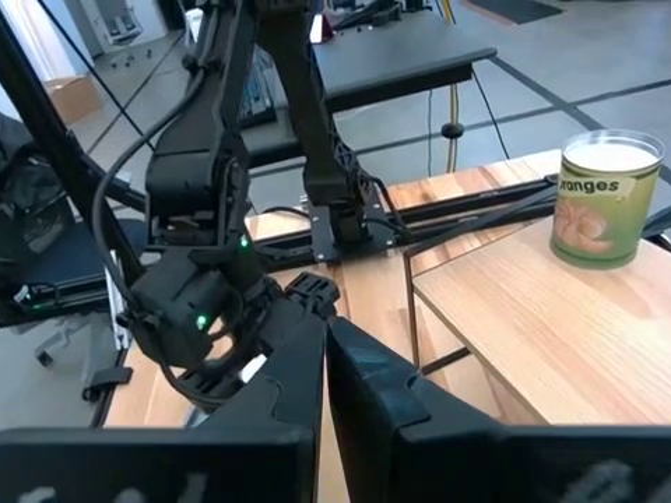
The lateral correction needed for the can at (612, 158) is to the right.
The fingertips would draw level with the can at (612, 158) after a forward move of 26.0 cm.
